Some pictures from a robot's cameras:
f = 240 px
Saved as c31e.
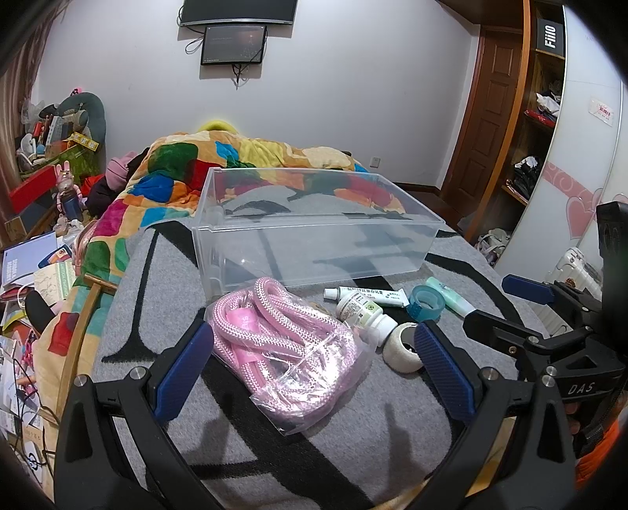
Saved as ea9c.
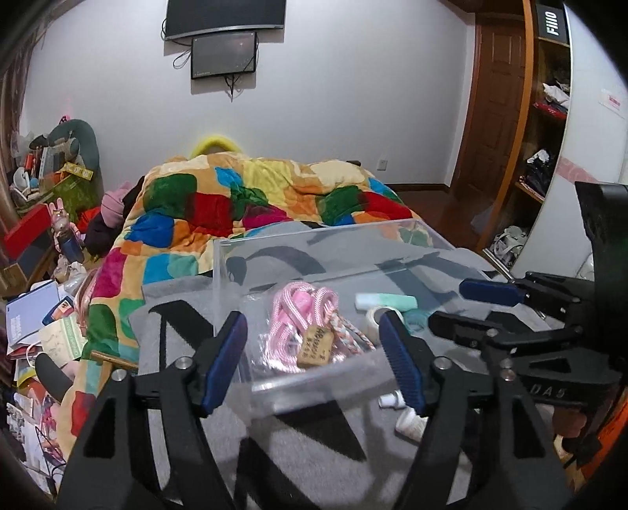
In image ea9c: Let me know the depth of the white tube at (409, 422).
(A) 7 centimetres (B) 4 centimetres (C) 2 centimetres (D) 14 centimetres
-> (D)
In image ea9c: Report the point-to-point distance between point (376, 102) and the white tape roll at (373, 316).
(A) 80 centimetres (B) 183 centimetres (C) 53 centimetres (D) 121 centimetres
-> (B)
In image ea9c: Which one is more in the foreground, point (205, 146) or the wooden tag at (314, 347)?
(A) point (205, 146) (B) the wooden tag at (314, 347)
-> (B)
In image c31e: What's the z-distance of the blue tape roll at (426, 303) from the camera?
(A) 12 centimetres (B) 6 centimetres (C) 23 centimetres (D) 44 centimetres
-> (C)
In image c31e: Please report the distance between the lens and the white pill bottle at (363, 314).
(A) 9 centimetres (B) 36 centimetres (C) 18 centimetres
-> (C)
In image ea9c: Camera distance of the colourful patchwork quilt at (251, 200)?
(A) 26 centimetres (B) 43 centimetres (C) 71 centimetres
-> (C)
